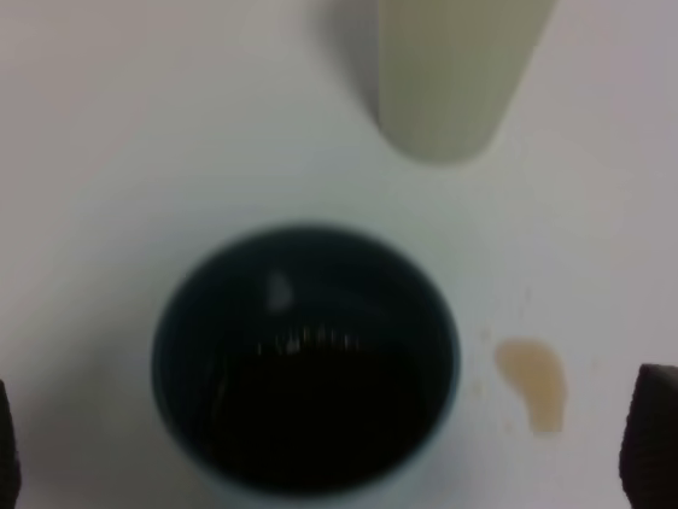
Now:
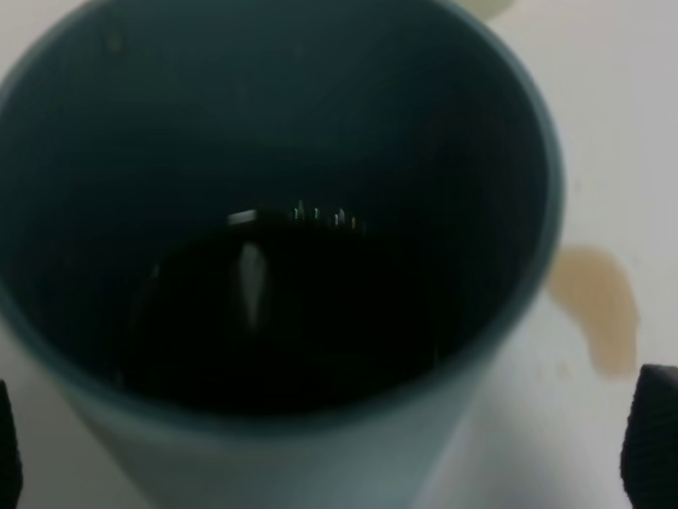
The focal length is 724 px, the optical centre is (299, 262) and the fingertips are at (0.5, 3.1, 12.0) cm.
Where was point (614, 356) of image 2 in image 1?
[547, 421]
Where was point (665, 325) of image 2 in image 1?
[586, 399]
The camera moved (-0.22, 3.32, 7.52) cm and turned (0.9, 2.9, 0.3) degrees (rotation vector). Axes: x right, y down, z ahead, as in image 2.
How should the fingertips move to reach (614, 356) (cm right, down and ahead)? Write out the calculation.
In image 1: (547, 421)
Lens distortion: small
With the camera's turn undone = (547, 421) rotated by (-0.9, -2.9, -0.3) degrees = (508, 429)
Parallax in x = 508 − 614 = -106 px
Pixels from centre = 508 − 299 = 209 px
Depth = (focal length × move right − pixels from centre × move ahead) / parallax = (724 × (-0.22) − 209 × 7.52) / (-106) = (-159.28 − 1571.68) / (-106) = -1730.96 / (-106) = 16.3 cm
Right of the camera = (x − centre x) × depth / focal length = (614 − 299) × 16.3 / 724 = 7.1 cm
Down from the camera = (y − centre y) × depth / focal length = (356 − 262) × 16.3 / 724 = 2.1 cm
Offset = (right, down, depth) − fingertips = (7.1, 2.1, 16.3) − (0.5, 3.1, 12.0) = (6.6, -1.0, 4.3) cm
Between the fingers? no
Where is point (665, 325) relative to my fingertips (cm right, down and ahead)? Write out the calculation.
In image 1: (586, 399)
Lens distortion: small
With the camera's turn undone = (586, 399) rotated by (-0.9, -2.9, -0.3) degrees = (546, 407)
Parallax in x = 546 − 665 = -119 px
Pixels from centre = 546 − 299 = 247 px
Depth = (focal length × move right − pixels from centre × move ahead) / parallax = (724 × (-0.22) − 247 × 7.52) / (-119) = (-159.28 − 1857.44) / (-119) = -2016.72 / (-119) = 16.9 cm
Right of the camera = (x − centre x) × depth / focal length = (665 − 299) × 16.9 / 724 = 8.5 cm
Down from the camera = (y − centre y) × depth / focal length = (325 − 262) × 16.9 / 724 = 1.5 cm
Offset = (right, down, depth) − fingertips = (8.5, 1.5, 16.9) − (0.5, 3.1, 12.0) = (8.0, -1.6, 4.9) cm
Between the fingers? no
